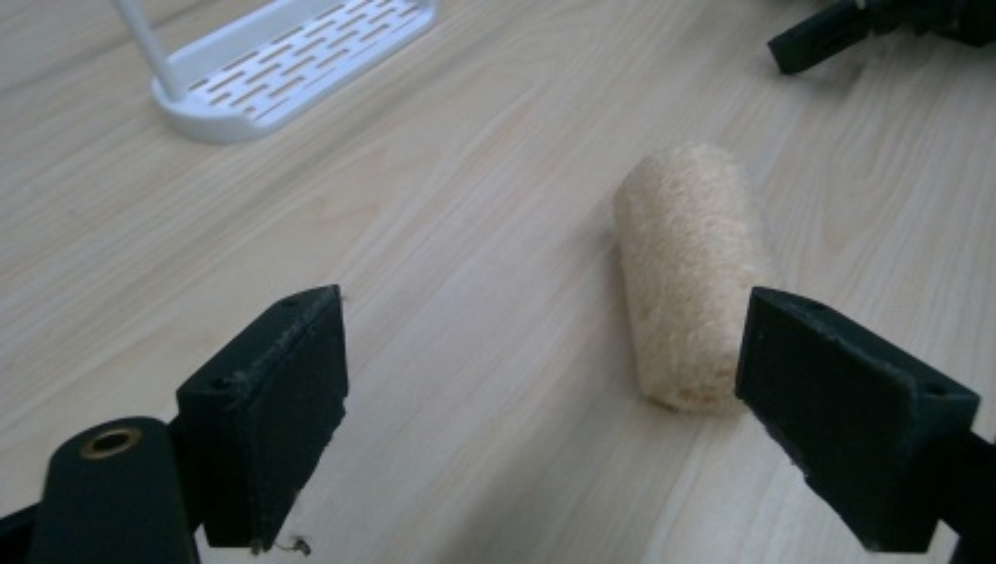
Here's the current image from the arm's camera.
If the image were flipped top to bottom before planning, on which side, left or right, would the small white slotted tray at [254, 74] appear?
left
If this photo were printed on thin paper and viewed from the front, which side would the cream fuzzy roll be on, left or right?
right
